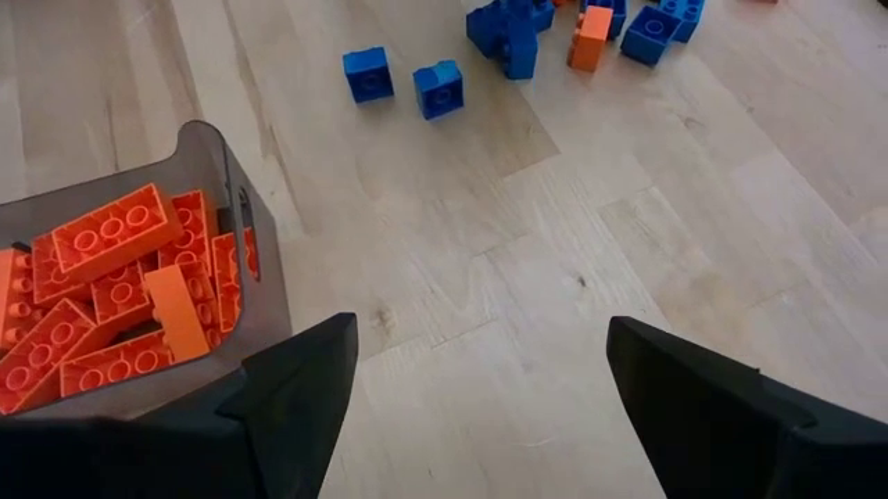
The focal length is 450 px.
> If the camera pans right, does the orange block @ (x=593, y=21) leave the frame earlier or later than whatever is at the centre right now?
later
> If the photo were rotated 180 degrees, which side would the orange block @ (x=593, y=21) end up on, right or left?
left
